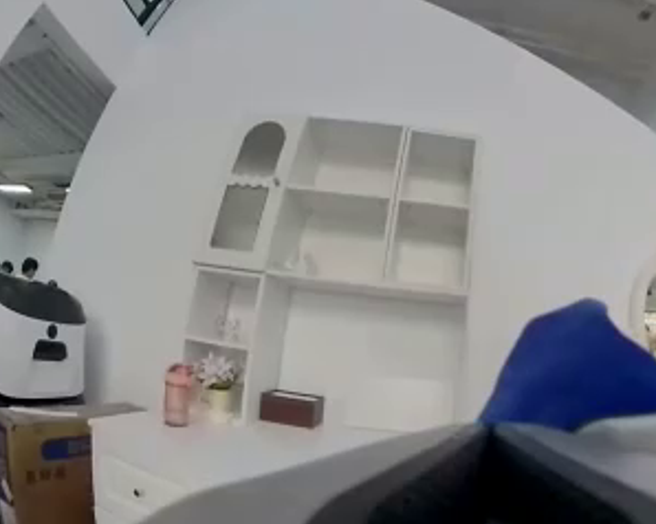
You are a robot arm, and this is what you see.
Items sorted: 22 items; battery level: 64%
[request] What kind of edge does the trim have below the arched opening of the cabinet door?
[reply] The trim has a wavy, scalloped edge.
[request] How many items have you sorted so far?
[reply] I have sorted 22 items so far.
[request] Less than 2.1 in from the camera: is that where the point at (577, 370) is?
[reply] No
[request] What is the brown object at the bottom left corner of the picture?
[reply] It is a cardboard box.
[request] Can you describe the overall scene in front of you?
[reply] You are facing a white wall with a white hutch that has open shelves, a small door and a desk-like surface holding a few items. A cardboard box and a white machine with a dark top are off to the left. Part of a gripper and something bright blue fill the lower right.
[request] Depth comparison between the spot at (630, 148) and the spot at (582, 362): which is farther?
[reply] The spot at (630, 148) is more distant.
